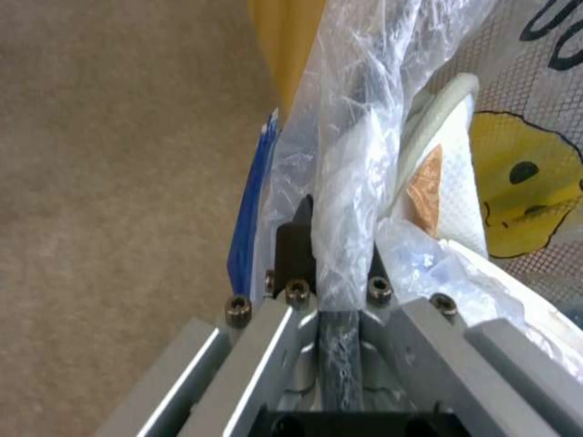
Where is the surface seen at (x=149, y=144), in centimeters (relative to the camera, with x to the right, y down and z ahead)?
(-24.8, -10.0, 51.7)

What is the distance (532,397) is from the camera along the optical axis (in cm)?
6.6

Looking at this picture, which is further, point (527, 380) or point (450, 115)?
point (450, 115)

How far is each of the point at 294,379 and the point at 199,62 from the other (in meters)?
0.62

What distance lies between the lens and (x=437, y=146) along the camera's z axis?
15.8 centimetres

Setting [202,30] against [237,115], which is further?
[202,30]

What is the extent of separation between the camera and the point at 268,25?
57.5 cm

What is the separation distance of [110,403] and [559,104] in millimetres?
476

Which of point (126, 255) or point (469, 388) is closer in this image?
point (469, 388)

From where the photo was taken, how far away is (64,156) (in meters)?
0.48

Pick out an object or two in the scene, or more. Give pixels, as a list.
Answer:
- bin (248, 212)

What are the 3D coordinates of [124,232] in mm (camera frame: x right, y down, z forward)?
(-254, 14, 450)

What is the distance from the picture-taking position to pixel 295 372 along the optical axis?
0.10 m

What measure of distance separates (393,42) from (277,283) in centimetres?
7.7

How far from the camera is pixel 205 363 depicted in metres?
0.08

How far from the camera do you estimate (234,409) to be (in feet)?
0.21

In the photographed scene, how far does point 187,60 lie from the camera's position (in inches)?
23.97
